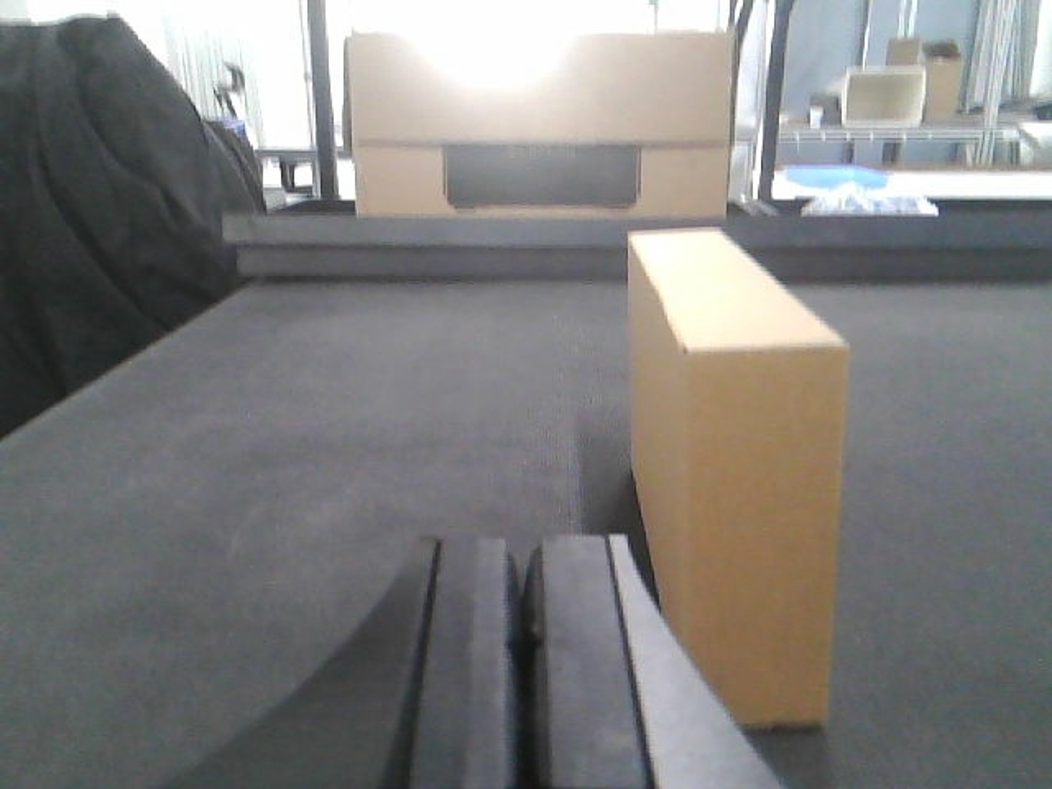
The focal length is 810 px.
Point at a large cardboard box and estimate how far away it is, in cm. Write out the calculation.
Location: (618, 132)
Edges: (352, 124), (730, 124)
Apparent span = 730 - 352 = 378 px
True span ≈ 46.2 cm
Distance from the camera = focal length * true span / apparent span = 810 * 46.2 / 378 = 99.0 cm
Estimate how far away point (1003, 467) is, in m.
0.523
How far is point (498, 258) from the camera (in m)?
1.017
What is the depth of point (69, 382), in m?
1.145
